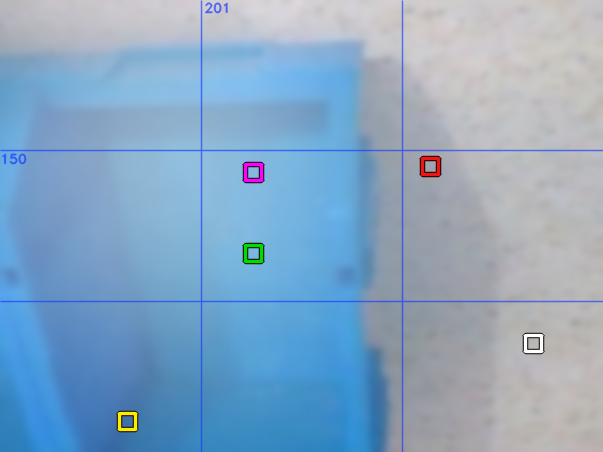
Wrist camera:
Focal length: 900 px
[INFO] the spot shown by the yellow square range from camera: 496 millimetres
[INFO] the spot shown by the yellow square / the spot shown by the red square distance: 217 millimetres
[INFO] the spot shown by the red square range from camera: 451 millimetres
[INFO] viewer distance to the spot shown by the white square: 504 millimetres
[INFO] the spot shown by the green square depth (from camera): 491 millimetres
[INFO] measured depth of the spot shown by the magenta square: 462 millimetres
